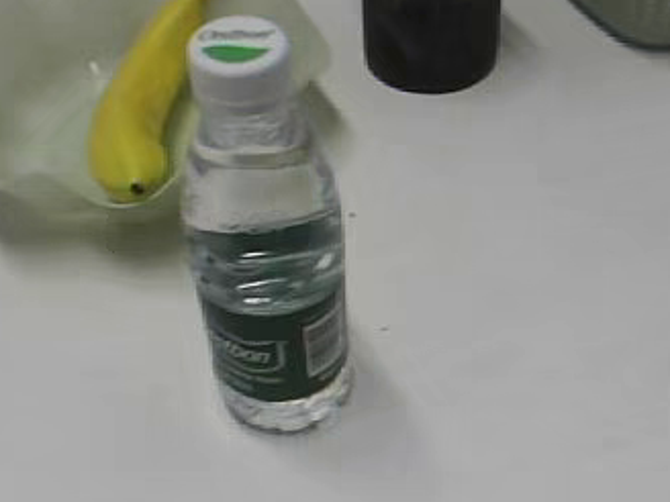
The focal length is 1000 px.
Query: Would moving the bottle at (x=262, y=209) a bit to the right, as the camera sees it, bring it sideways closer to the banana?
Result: no
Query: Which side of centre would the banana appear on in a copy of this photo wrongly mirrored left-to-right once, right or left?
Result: right
